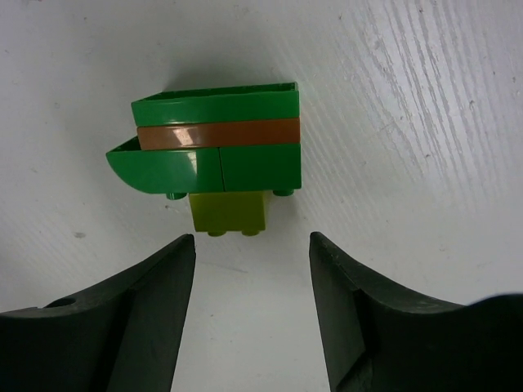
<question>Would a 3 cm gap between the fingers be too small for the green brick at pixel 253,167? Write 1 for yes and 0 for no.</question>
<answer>0</answer>
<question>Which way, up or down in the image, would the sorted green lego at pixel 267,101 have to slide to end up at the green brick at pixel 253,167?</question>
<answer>down</answer>
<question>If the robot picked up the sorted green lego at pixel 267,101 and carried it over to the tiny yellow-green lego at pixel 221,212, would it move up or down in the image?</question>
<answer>down</answer>
